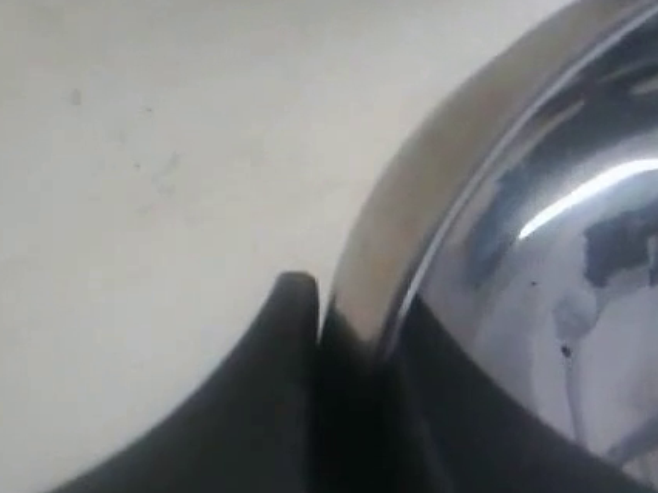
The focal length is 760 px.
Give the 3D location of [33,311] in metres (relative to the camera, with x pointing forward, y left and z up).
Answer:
(0.187, 0.071, -0.015)

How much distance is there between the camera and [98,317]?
0.193 metres

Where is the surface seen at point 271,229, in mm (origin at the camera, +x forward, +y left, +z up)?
(208, 16, 5)

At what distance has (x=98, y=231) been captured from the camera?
191 millimetres

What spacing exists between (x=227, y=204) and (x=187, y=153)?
0.056ft

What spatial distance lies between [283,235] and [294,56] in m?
0.050

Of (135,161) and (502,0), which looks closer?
(135,161)

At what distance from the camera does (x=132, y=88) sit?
0.191 m

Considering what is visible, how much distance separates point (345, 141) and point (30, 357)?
0.098 m

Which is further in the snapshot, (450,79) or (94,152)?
(450,79)

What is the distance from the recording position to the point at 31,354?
0.188m

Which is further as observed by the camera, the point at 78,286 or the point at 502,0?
the point at 502,0

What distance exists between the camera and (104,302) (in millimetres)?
193

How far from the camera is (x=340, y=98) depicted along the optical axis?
21.3cm

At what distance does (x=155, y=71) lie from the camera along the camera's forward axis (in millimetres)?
193

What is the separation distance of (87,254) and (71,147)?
0.087 ft

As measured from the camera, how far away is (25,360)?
0.615 feet

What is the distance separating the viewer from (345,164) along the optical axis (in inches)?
8.47

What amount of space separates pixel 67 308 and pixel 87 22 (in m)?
0.070

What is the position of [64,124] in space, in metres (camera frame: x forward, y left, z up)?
(0.185, 0.064, 0.030)
